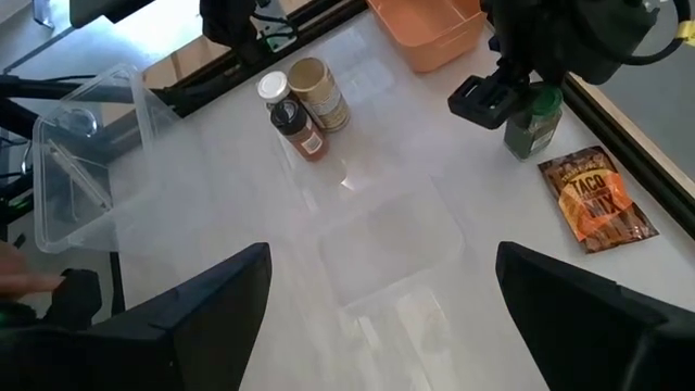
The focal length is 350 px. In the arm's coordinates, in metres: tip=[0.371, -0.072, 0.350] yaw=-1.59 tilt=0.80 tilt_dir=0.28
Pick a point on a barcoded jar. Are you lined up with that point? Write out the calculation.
Barcoded jar: at (290, 118)
Going straight down, the gripper lands at: (448, 319)
Error right in the picture ≈ -0.172 m
Error up in the picture ≈ 0.248 m
Picture right, in the arm's axes = (cos(yaw), sin(yaw)) = (cos(-1.59), sin(-1.59)) = (-0.019, -1.000)
Picture up, in the arm's axes = (-sin(yaw), cos(yaw)) = (1.000, -0.019)
Move = error right × picture right + error up × picture up = -0.172 × (-0.019, -1.000) + 0.248 × (1.000, -0.019) = (0.251, 0.167) m
Goal = tip + move = (0.371, -0.072) + (0.251, 0.167) = (0.622, 0.095) m
Length of the move = √(0.251² + 0.167²) = 0.301 m
Lined up (within 0.02 m)? 0.301 ≥ 0.02, so no
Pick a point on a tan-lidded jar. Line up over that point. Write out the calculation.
Tan-lidded jar: at (312, 82)
Going straight down, the gripper lands at: (448, 319)
Error right in the picture ≈ -0.143 m
Error up in the picture ≈ 0.299 m
Picture right, in the arm's axes = (cos(yaw), sin(yaw)) = (cos(-1.59), sin(-1.59)) = (-0.019, -1.000)
Picture up, in the arm's axes = (-sin(yaw), cos(yaw)) = (1.000, -0.019)
Move = error right × picture right + error up × picture up = -0.143 × (-0.019, -1.000) + 0.299 × (1.000, -0.019) = (0.302, 0.137) m
Goal = tip + move = (0.371, -0.072) + (0.302, 0.137) = (0.673, 0.065) m
Length of the move = √(0.302² + 0.137²) = 0.332 m
Lined up to begin with (within 0.02 m)? 0.332 ≥ 0.02, so no
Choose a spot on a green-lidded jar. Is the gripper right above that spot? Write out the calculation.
Green-lidded jar: at (532, 124)
Going straight down, the gripper lands at: (448, 319)
Error right in the picture ≈ 0.114 m
Error up in the picture ≈ 0.194 m
Picture right, in the arm's axes = (cos(yaw), sin(yaw)) = (cos(-1.59), sin(-1.59)) = (-0.019, -1.000)
Picture up, in the arm's axes = (-sin(yaw), cos(yaw)) = (1.000, -0.019)
Move = error right × picture right + error up × picture up = 0.114 × (-0.019, -1.000) + 0.194 × (1.000, -0.019) = (0.192, -0.118) m
Goal = tip + move = (0.371, -0.072) + (0.192, -0.118) = (0.563, -0.190) m
Length of the move = √(0.192² + (-0.118)²) = 0.225 m
Lined up (within 0.02 m)? 0.225 ≥ 0.02, so no
